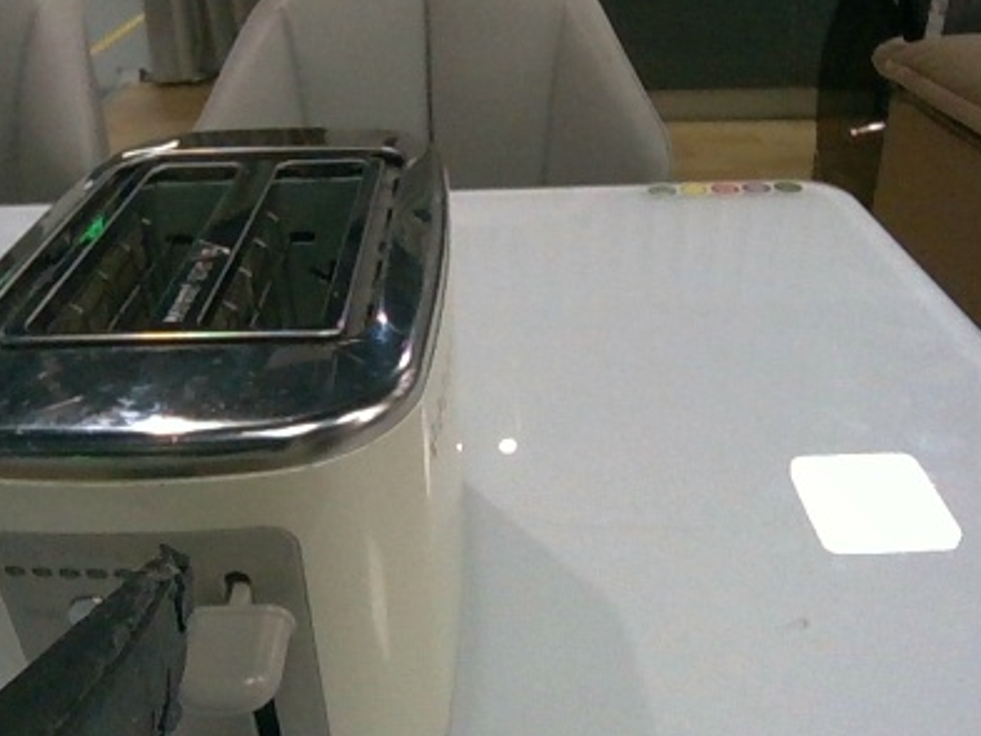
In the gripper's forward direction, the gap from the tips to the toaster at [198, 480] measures 12.0 cm.
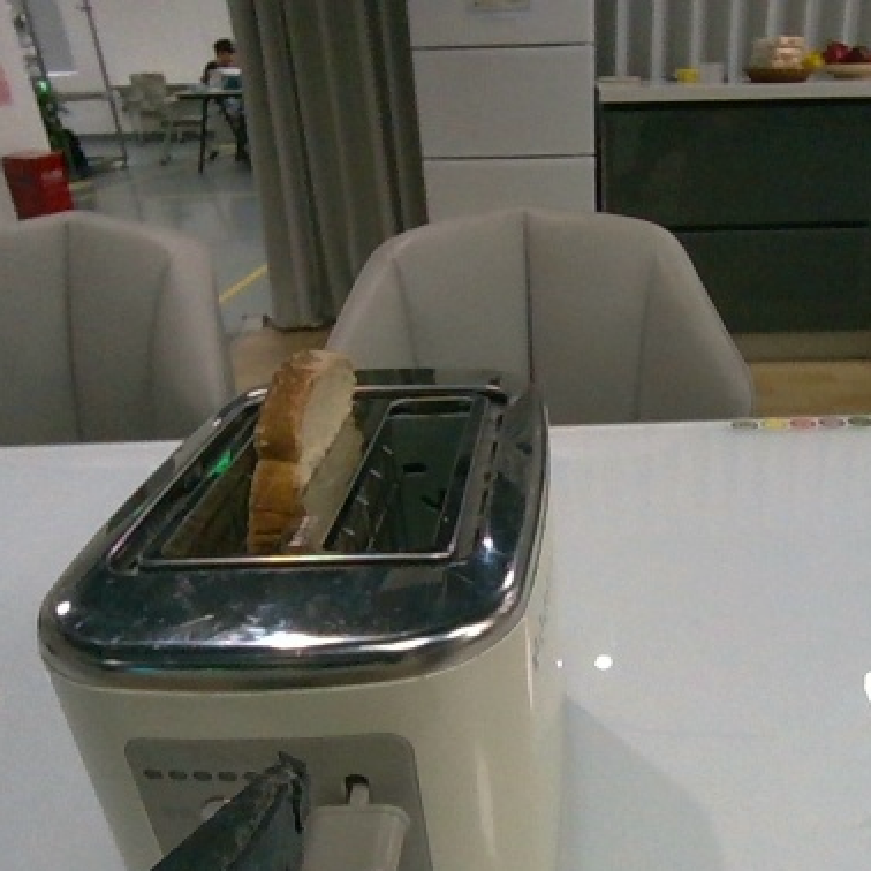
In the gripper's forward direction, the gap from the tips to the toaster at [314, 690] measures 12.2 cm.
